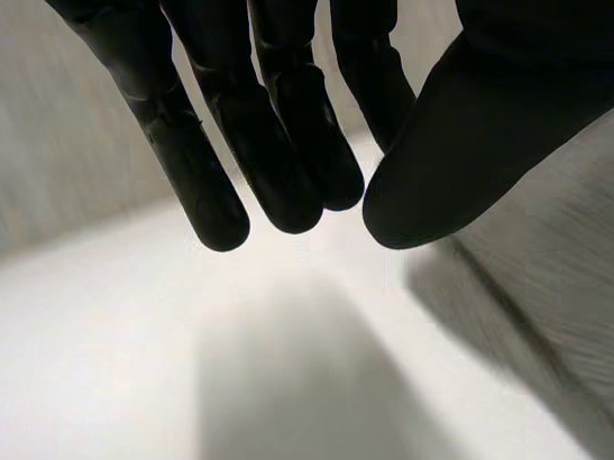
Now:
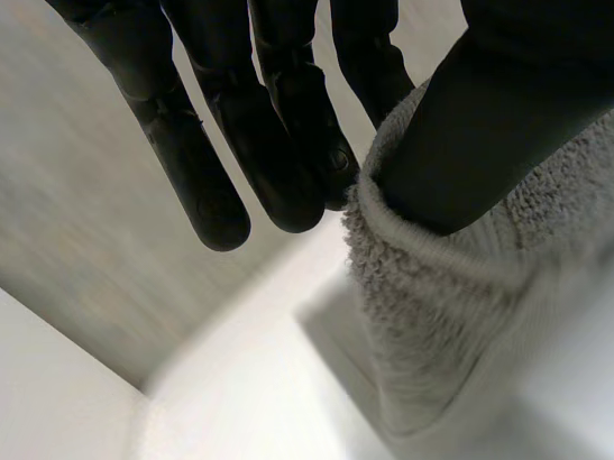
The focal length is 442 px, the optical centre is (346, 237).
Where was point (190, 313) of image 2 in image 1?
[42, 224]
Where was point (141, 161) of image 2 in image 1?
[48, 48]
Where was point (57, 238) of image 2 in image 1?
out of view
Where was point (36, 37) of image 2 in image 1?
out of view
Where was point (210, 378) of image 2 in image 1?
[10, 295]
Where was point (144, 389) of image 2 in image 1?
out of view
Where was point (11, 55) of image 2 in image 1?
out of view
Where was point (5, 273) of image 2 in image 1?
out of view
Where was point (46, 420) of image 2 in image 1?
out of view
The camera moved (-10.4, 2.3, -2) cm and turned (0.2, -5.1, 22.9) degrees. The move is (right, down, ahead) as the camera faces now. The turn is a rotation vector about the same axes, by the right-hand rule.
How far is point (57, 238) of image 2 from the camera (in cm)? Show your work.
Same point in image 1: out of view, so can't triangulate
Depth by eye ~ 57.4 cm
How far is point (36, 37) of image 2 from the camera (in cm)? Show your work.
Same point in image 1: out of view, so can't triangulate
Depth by eye ~ 52.4 cm
